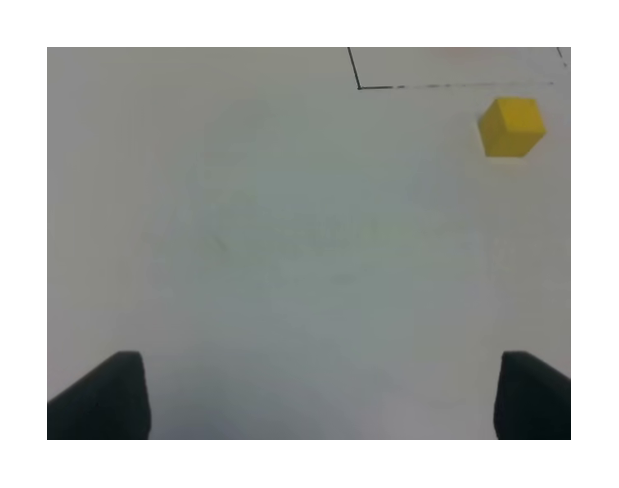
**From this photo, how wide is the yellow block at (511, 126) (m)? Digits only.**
0.060

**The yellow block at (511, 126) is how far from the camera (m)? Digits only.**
0.450

